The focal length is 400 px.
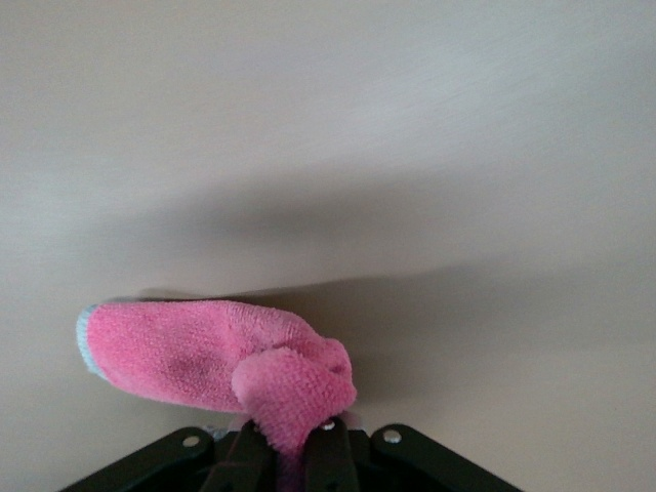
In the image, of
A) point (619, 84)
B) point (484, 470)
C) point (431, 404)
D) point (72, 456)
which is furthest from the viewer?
point (72, 456)

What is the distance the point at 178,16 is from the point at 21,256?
5.60 inches

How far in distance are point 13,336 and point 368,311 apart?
0.622 ft

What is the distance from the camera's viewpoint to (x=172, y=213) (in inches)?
7.31

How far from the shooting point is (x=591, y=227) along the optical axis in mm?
166

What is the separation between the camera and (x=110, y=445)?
217 millimetres

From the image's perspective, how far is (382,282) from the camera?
0.594 feet

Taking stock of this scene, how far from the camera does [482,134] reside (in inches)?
6.43

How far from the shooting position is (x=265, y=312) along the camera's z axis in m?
0.156

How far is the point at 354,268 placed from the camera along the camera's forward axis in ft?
0.595

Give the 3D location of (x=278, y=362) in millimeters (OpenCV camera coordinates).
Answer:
(-16, 35, 121)

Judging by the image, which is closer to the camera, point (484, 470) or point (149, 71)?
point (484, 470)

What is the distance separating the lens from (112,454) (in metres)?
0.217

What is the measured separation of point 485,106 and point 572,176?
0.153ft

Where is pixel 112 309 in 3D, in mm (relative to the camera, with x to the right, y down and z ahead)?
(-93, 26, 167)

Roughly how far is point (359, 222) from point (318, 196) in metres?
0.022

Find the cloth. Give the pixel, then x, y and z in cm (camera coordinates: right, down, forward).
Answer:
(220, 359), at (-4.3, 4.4, 15.5)
